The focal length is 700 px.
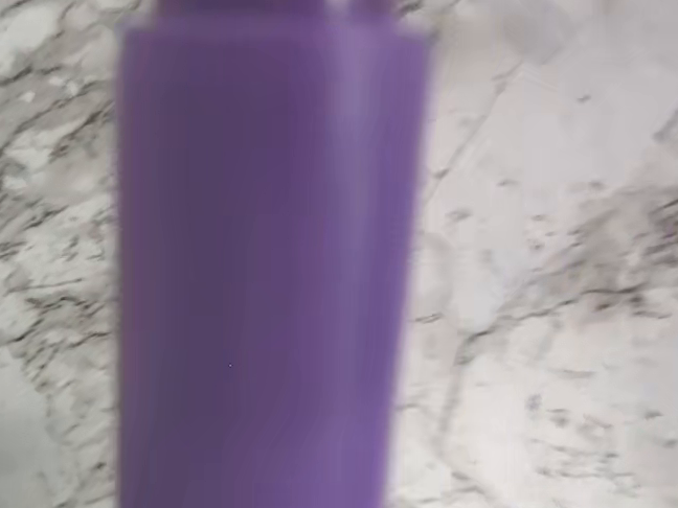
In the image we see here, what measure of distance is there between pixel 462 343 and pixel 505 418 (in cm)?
2.3

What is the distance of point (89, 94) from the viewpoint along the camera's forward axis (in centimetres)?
20.2

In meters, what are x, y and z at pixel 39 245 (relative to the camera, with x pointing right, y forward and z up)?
(-0.082, 0.180, 0.002)

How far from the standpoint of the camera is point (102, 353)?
17.6 cm

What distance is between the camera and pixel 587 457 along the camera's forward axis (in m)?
0.22

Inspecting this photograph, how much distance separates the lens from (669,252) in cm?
26.5

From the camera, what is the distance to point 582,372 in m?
0.23

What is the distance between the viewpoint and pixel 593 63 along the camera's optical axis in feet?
0.94

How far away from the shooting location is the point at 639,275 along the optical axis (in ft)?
0.84

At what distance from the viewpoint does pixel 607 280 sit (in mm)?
251

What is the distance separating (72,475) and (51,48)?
11.9cm

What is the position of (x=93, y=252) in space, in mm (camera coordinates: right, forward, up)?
(-68, 185, 0)

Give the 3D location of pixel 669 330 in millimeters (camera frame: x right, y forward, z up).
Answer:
(104, 252, -23)

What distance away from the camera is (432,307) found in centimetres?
22.0
